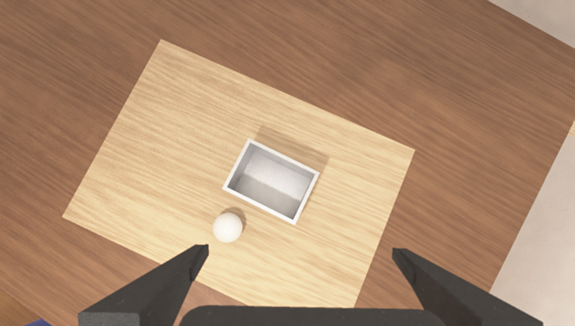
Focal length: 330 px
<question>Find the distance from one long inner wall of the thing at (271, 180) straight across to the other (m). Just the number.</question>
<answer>0.07</answer>
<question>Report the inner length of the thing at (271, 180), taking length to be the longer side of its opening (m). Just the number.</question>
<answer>0.10</answer>
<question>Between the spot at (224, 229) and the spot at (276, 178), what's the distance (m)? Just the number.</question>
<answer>0.11</answer>
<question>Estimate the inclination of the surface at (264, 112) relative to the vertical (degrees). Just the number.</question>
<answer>90</answer>
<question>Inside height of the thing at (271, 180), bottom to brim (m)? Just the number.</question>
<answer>0.07</answer>
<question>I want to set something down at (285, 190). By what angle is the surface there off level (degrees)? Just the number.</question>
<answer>0</answer>
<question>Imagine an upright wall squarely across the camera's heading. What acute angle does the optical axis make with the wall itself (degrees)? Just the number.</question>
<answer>9</answer>
